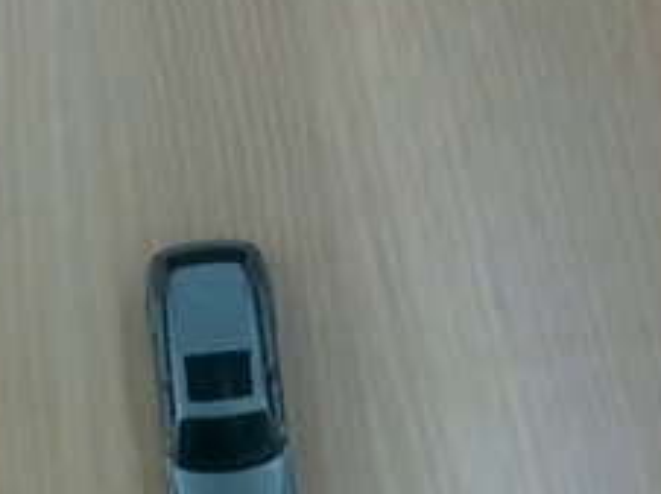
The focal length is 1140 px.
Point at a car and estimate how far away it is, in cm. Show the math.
Position in the image: (209, 287)
Opposite edges: (160, 405), (282, 391)
Size in pixels = √((282 − 160)² + (405 − 391)²) = 123 px
Physical size ≈ 2.5 cm
Distance from the camera = focal length × physical size ÷ size in pixels = 1140 × 2.5 ÷ 123 = 23.2 cm
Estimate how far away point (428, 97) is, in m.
0.27
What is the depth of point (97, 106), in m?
0.26
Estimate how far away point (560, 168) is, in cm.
27.7
